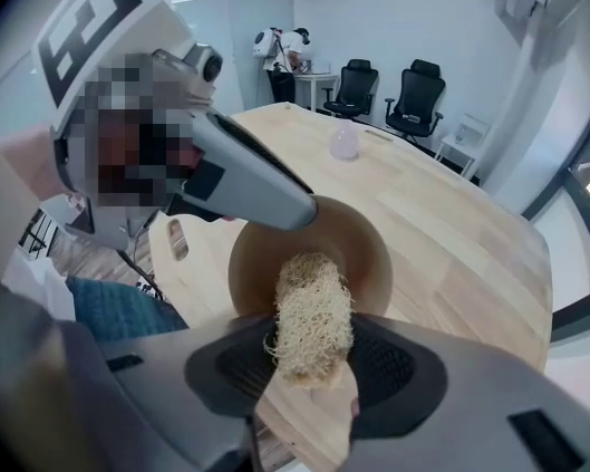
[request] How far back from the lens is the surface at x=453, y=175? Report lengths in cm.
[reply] 34.6
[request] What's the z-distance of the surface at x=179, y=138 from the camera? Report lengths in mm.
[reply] 57
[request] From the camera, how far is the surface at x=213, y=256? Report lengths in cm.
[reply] 26.8
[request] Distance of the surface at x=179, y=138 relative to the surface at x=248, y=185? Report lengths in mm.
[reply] 36
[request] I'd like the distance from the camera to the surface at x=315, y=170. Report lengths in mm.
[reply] 387
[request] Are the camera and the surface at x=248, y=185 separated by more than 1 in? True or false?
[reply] true
